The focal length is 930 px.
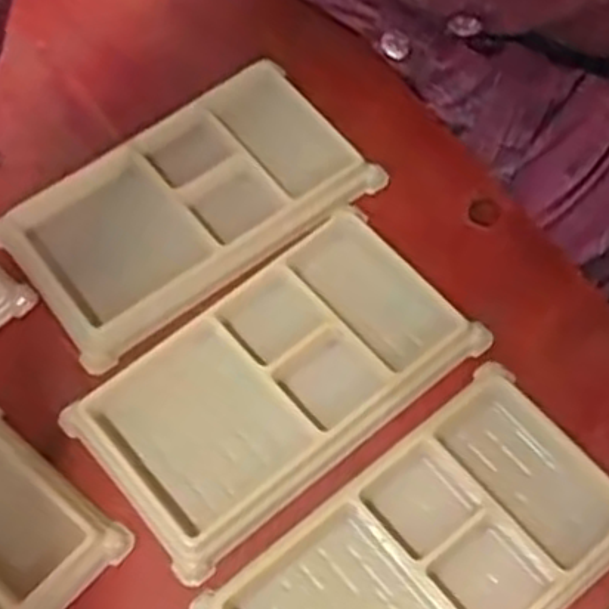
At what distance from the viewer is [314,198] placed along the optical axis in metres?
0.365

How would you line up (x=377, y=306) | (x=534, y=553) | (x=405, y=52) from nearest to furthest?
(x=534, y=553), (x=377, y=306), (x=405, y=52)

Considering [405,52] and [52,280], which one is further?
[405,52]

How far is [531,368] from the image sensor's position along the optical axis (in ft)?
1.104

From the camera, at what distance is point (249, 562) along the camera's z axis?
304mm

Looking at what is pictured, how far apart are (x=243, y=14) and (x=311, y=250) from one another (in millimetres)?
129

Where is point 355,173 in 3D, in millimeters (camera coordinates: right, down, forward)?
(20, -51, 371)

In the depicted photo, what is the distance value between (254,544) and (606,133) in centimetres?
23.1

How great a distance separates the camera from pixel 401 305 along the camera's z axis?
1.141 ft

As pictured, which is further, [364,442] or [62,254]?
[62,254]

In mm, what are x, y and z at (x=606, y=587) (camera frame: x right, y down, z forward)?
(99, 92, 296)

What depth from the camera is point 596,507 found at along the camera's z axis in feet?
0.993

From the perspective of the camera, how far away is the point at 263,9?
0.423 meters

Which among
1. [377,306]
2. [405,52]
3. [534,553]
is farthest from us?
[405,52]

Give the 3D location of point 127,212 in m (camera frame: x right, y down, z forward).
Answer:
(-0.069, -0.036, 0.371)

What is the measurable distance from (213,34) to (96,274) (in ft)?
0.412

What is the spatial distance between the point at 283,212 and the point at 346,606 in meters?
0.150

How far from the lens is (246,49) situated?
41.0cm

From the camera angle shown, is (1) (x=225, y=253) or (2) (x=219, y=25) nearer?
(1) (x=225, y=253)

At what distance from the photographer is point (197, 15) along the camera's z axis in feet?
1.378

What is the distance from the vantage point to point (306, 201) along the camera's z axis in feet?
1.193

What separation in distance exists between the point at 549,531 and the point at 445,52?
7.82 inches
